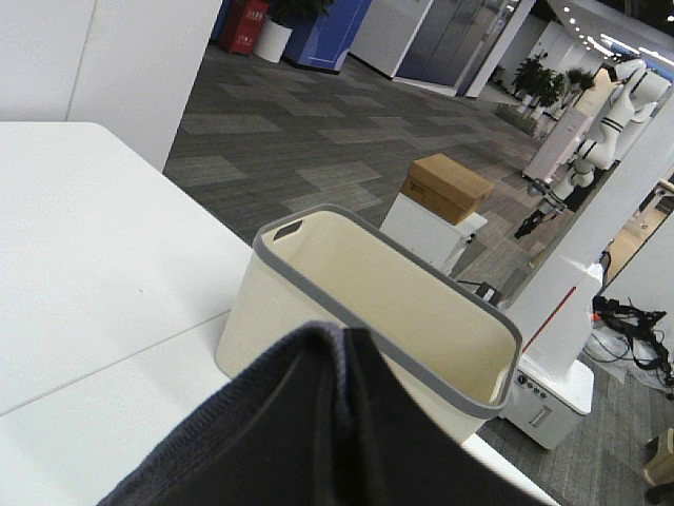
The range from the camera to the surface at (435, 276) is 78.9 cm.
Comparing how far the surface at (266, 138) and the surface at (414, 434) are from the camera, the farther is the surface at (266, 138).
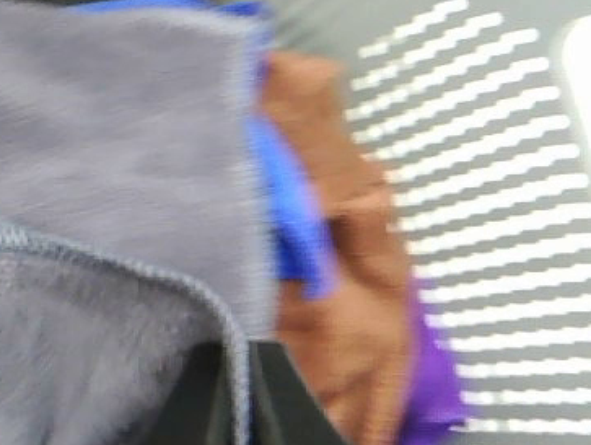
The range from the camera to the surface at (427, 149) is 31.7 cm.
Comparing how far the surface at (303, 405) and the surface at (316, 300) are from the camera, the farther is the surface at (316, 300).
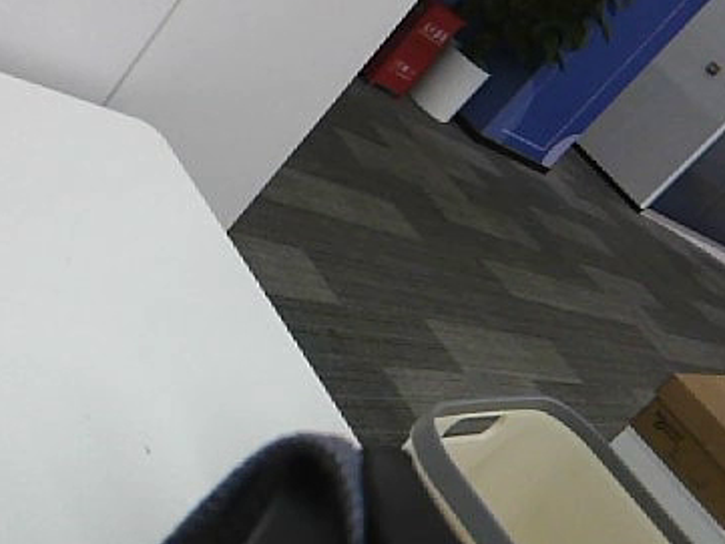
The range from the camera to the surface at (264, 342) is 98.2 cm.
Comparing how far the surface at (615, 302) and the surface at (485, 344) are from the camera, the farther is the surface at (615, 302).
